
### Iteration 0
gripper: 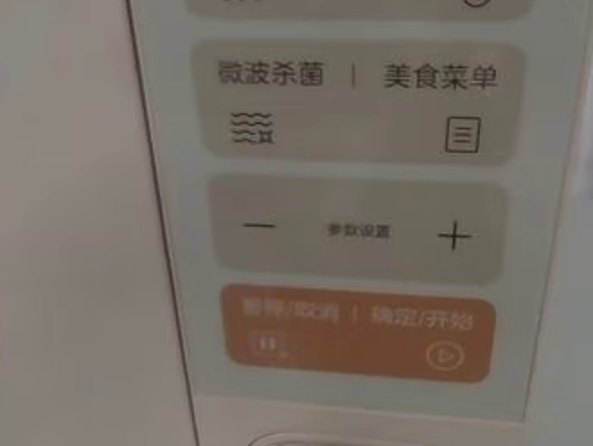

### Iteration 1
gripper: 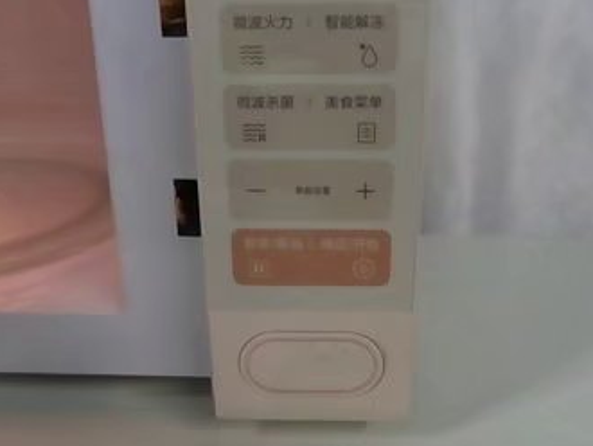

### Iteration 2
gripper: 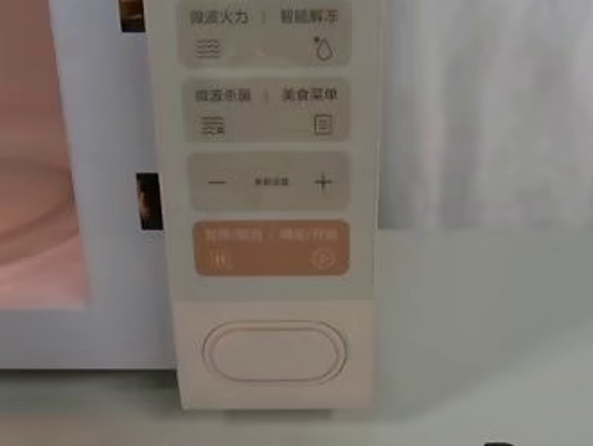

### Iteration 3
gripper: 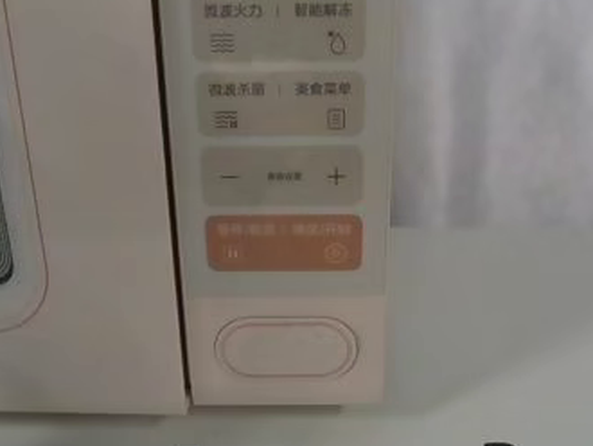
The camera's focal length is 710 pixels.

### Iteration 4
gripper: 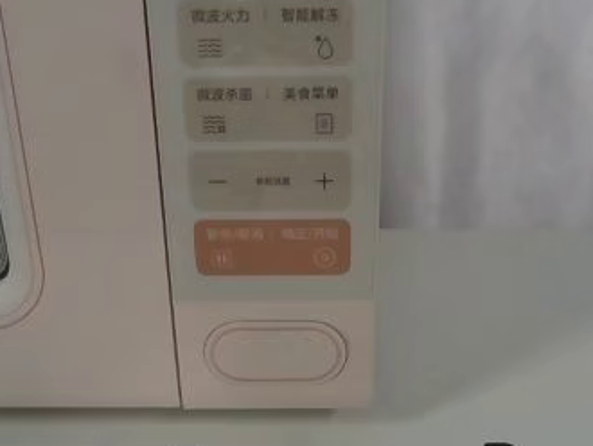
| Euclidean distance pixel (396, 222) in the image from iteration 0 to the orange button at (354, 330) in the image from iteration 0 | 2.9 cm |
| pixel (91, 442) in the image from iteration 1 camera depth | 30.0 cm |
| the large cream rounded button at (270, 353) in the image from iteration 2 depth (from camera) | 28.6 cm |
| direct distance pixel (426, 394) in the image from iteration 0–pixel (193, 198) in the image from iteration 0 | 6.9 cm |
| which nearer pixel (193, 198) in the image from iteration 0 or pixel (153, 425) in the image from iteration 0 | Pixel (193, 198) in the image from iteration 0 |
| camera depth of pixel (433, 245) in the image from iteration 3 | 47.4 cm |
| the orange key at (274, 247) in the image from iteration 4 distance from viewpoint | 26.7 cm |
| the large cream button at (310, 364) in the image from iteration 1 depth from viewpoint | 28.1 cm |
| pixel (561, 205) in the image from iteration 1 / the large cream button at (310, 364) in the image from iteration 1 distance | 35.8 cm |
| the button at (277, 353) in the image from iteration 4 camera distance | 28.6 cm |
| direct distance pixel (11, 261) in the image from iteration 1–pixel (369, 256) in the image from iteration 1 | 19.1 cm |
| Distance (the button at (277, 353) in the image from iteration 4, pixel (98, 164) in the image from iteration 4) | 10.2 cm |
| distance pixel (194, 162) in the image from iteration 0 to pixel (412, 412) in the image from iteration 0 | 7.6 cm |
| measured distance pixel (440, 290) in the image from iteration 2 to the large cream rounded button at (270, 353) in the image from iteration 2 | 16.8 cm |
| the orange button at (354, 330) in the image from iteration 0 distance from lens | 15.3 cm |
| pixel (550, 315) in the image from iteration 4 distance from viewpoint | 39.2 cm |
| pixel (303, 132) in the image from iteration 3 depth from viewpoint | 25.1 cm |
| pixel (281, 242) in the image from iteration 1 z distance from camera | 26.1 cm |
